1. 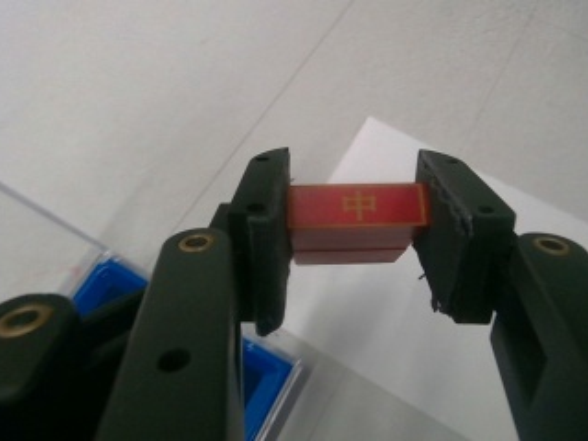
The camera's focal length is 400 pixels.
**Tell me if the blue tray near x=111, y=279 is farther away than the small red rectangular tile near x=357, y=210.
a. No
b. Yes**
b.

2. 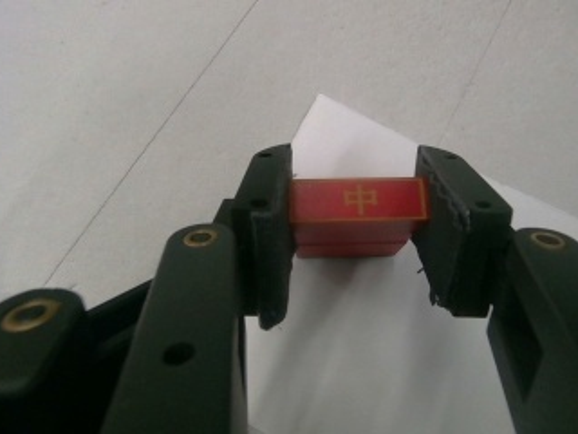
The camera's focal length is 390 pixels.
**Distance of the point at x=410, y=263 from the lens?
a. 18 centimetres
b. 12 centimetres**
b.

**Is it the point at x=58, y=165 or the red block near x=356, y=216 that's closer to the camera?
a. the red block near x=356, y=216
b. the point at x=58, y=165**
a.

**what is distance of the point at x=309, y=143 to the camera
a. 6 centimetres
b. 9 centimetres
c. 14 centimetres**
c.

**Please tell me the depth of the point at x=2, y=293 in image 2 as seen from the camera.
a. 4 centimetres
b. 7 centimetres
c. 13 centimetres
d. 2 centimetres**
c.

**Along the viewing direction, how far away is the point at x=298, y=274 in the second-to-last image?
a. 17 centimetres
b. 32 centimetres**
a.

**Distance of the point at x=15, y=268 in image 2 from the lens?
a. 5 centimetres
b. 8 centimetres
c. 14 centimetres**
c.

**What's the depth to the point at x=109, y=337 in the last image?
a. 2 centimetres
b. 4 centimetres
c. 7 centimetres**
c.

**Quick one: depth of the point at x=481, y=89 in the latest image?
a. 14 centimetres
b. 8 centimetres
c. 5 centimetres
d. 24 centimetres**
a.

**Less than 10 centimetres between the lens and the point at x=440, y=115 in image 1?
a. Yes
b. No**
b.

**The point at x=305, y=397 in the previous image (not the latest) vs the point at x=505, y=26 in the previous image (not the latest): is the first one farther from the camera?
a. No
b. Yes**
a.

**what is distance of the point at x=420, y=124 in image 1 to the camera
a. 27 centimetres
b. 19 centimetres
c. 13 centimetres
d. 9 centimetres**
b.

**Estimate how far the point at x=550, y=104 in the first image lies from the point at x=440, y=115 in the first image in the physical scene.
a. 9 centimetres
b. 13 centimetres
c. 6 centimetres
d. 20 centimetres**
c.

